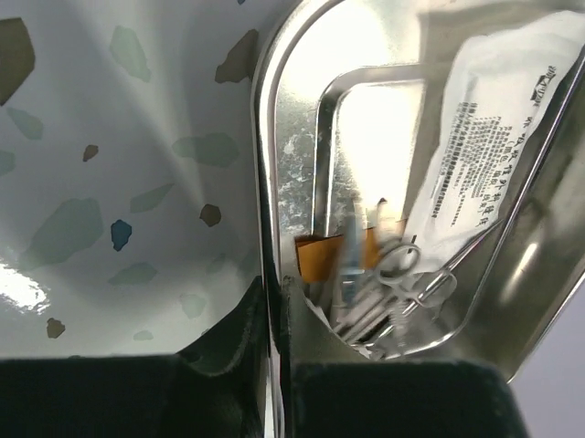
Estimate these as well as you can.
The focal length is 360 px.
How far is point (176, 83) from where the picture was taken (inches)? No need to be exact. roughly 4 in
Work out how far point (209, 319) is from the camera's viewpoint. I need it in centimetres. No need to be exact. roughly 16 cm
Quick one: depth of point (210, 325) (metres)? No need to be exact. roughly 0.16 m
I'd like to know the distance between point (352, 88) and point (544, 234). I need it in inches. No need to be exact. roughly 5 in
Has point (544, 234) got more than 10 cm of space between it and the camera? yes
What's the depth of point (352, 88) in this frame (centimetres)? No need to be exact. roughly 12 cm
